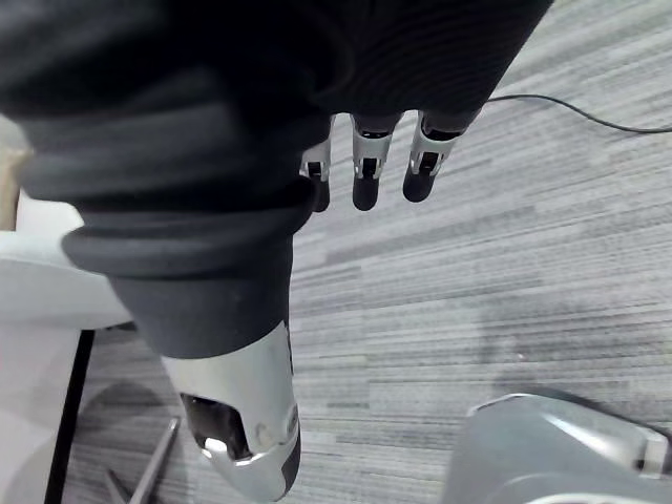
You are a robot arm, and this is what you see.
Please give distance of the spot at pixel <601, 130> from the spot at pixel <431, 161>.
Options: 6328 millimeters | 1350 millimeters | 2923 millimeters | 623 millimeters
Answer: 623 millimeters
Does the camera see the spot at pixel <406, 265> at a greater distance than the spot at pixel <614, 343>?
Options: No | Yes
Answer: Yes
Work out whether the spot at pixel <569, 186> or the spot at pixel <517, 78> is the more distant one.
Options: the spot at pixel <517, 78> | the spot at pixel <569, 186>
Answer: the spot at pixel <517, 78>
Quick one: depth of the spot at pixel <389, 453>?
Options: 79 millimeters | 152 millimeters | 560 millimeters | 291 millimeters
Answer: 560 millimeters
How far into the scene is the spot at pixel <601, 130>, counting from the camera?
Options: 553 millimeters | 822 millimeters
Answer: 553 millimeters
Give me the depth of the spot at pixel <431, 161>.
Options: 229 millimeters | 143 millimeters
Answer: 143 millimeters
